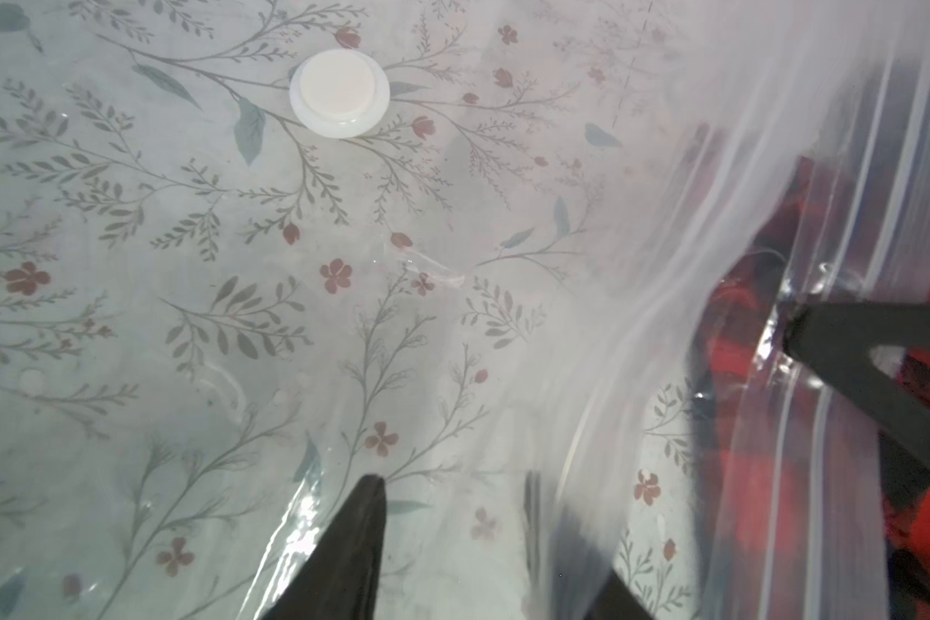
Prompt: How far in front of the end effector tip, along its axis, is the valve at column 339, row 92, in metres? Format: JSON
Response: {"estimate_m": 0.181}

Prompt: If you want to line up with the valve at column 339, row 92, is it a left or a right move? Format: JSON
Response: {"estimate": "left"}

